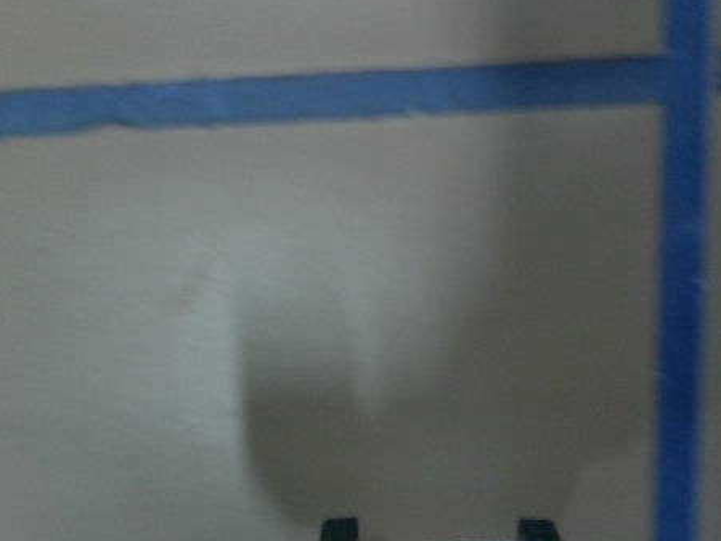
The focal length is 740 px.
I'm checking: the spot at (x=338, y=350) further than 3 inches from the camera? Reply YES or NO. YES
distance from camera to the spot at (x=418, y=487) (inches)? approximately 7.2 inches
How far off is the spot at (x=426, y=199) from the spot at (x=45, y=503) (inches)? approximately 4.8 inches
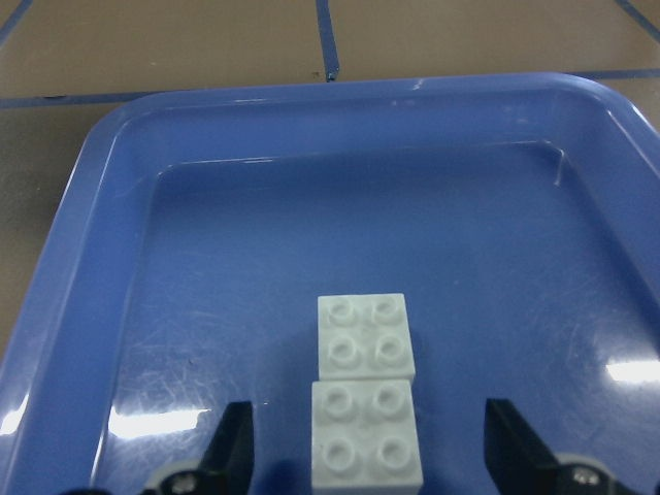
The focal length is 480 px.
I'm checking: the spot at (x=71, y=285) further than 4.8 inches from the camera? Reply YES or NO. YES
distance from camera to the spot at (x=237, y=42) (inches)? approximately 13.6 inches
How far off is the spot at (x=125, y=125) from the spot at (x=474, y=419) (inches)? approximately 7.9 inches
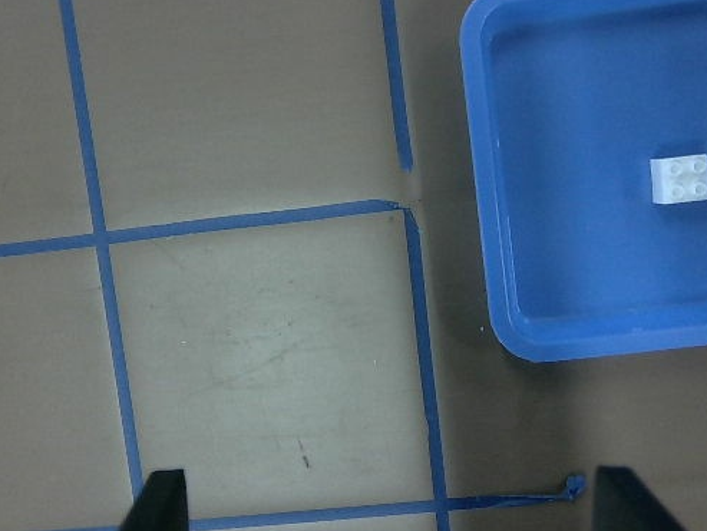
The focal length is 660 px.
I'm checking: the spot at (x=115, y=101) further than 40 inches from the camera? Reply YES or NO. NO
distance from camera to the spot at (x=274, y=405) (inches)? approximately 20.8 inches
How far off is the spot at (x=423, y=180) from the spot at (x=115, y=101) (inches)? approximately 9.6 inches
